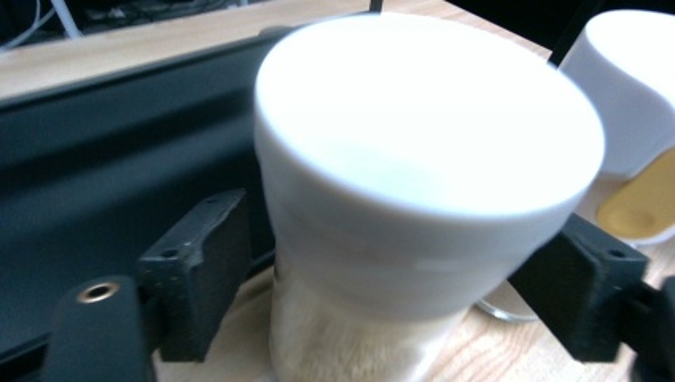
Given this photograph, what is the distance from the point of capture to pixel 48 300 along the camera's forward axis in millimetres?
131

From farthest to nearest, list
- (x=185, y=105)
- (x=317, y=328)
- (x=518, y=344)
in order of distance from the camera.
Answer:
1. (x=185, y=105)
2. (x=518, y=344)
3. (x=317, y=328)

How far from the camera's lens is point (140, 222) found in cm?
15.8

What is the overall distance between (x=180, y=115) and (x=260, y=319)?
0.137 meters

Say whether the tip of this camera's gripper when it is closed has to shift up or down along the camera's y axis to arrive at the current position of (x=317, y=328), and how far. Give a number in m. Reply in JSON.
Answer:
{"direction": "down", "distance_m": 0.023}

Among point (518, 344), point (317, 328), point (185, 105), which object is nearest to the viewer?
point (317, 328)

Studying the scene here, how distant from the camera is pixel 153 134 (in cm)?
19.7

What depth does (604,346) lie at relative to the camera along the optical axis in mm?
67

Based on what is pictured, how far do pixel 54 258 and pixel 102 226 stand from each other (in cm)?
2.1

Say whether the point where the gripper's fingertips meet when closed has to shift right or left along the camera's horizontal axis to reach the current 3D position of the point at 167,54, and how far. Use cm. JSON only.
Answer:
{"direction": "left", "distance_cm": 14.1}

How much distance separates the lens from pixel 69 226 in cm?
15.3

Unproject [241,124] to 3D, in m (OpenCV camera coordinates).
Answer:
(-0.059, -0.041, 0.211)

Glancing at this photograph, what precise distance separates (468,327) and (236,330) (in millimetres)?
94

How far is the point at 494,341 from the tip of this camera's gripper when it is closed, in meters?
0.080

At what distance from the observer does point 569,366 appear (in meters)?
0.135

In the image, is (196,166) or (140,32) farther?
(140,32)

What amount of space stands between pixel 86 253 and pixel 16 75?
0.572ft

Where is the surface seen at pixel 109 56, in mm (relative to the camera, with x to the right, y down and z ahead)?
(-171, -101, 256)

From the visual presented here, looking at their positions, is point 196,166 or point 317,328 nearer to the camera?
point 317,328

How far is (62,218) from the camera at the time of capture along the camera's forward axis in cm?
15.5

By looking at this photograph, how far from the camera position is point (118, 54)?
0.849 ft

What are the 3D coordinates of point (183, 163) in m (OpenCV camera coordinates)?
(-0.082, -0.015, 0.185)

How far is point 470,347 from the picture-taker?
137mm

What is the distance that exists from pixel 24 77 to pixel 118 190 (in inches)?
5.61

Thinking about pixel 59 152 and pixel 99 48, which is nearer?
pixel 59 152

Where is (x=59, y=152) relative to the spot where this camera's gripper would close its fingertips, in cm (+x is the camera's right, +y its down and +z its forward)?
(-15.7, -2.8, 6.8)

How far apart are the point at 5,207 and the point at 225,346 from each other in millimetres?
123
